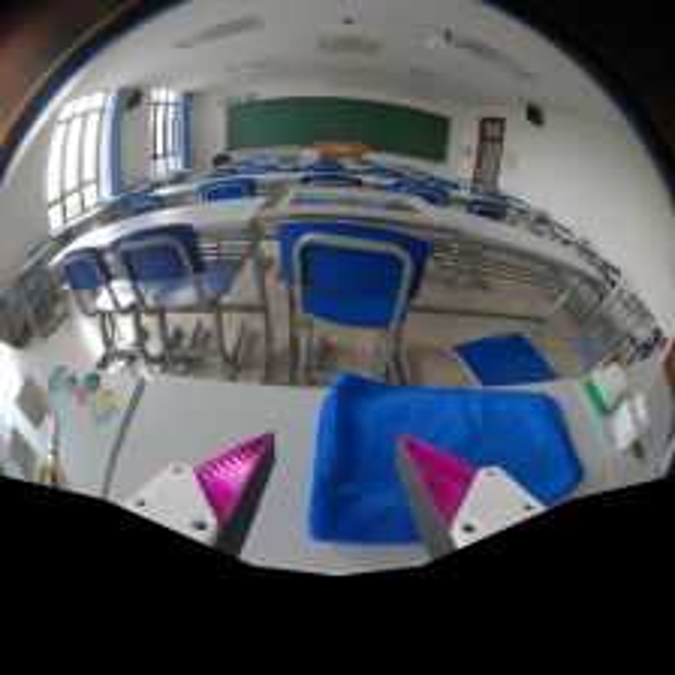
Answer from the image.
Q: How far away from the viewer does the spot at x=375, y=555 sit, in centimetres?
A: 14.4 centimetres
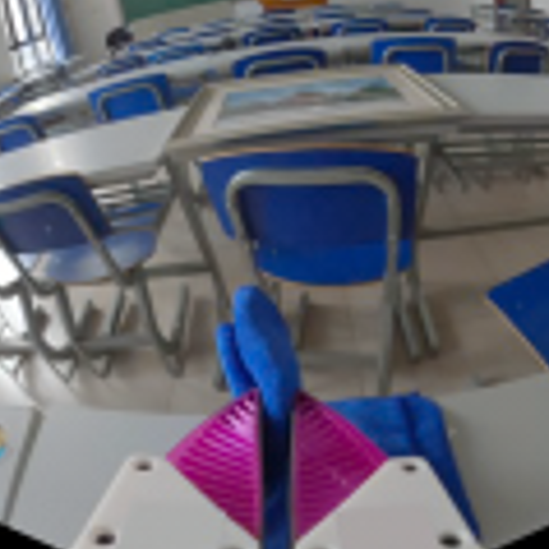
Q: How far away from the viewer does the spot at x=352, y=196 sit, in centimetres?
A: 66.4 centimetres
